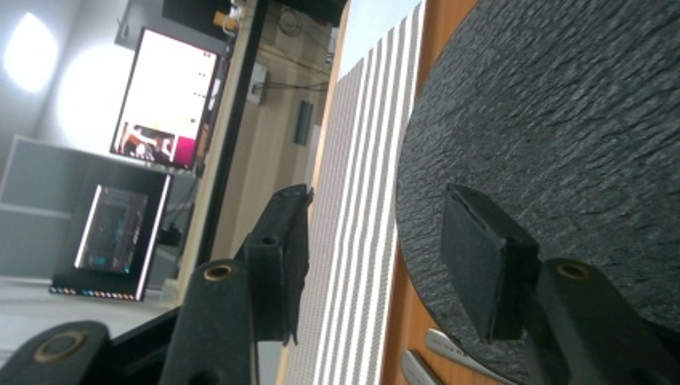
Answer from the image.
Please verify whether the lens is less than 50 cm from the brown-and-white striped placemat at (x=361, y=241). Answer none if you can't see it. Yep.
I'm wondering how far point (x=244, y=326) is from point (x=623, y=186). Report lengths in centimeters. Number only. 14.5
